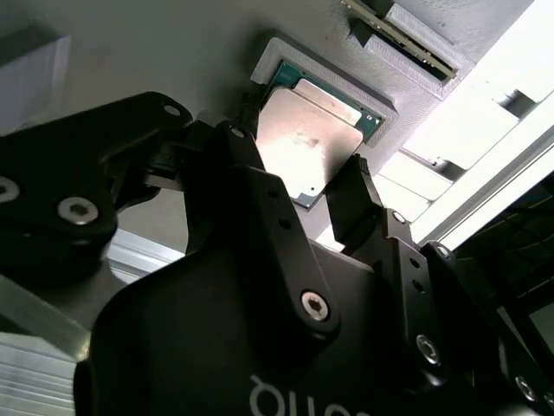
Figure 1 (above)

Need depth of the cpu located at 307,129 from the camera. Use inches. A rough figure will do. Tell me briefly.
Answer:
It's roughly 6 in from the lens.
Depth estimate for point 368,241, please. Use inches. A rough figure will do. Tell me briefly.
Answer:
About 5 in from the camera.
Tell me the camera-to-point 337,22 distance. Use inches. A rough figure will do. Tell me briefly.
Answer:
It's about 5 in away.
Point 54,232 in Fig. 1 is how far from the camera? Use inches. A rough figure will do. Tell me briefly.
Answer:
2 in from the camera.
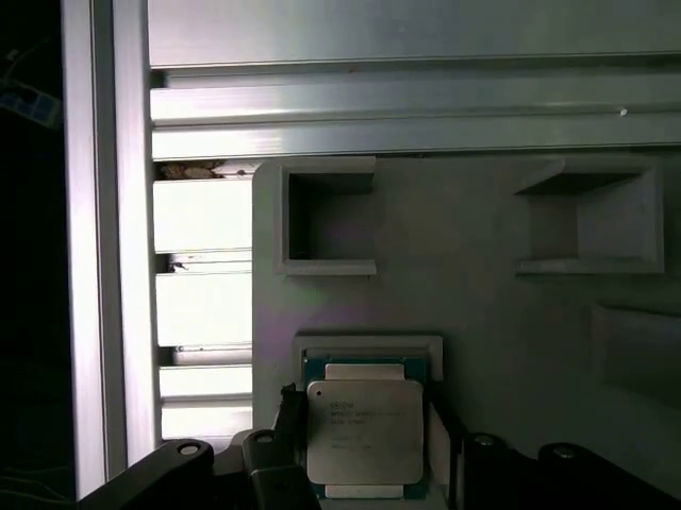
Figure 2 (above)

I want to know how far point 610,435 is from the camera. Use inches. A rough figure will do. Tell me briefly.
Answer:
It's about 7 in away.
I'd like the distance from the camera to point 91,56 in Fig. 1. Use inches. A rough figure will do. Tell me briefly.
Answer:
I'd say 5 in.
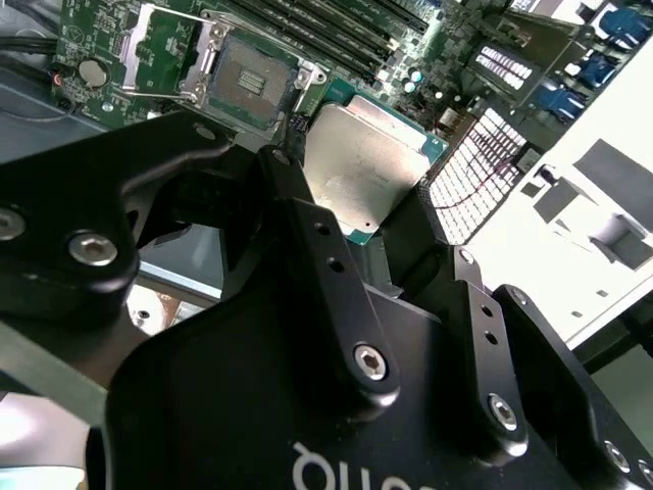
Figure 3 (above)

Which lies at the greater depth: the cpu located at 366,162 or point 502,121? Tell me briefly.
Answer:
Point 502,121 lies farther out.
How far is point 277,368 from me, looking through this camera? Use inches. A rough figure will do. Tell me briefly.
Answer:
3 in or so.
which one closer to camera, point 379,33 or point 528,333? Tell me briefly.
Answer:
That would be point 528,333.
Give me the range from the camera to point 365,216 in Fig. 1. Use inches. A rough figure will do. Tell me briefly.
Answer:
Looks like 5 in.
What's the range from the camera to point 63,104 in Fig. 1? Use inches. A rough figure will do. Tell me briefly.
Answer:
6 in from the camera.
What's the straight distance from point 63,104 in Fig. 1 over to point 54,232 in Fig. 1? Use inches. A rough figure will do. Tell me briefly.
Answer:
It comes to 5 in.
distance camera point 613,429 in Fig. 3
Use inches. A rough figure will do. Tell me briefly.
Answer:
Approximately 4 in.
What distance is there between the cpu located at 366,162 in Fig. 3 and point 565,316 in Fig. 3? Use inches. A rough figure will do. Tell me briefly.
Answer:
The distance is about 19 in.
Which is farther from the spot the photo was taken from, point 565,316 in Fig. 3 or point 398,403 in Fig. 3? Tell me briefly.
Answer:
I think point 565,316 in Fig. 3.
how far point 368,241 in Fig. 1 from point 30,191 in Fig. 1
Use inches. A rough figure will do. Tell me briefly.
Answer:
I get 4 in.
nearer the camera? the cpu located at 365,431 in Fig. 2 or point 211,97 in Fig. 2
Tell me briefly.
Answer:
The cpu located at 365,431 in Fig. 2, by the look of it.
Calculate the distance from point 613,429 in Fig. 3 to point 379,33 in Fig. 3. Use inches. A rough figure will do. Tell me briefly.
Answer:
I'd say 11 in.
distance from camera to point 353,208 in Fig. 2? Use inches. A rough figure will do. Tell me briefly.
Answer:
Somewhere near 7 in.
